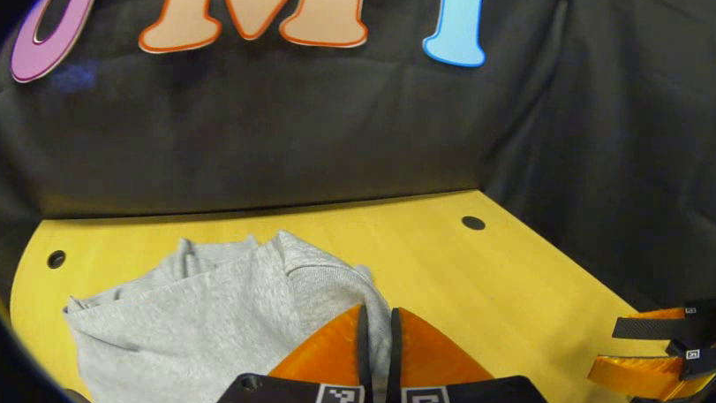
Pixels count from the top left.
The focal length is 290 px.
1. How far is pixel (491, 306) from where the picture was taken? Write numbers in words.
Thirty-five centimetres
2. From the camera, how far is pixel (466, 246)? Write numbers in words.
Forty-eight centimetres
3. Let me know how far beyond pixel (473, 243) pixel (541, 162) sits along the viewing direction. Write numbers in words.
Sixteen centimetres
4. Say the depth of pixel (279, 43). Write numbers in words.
Thirty-four centimetres
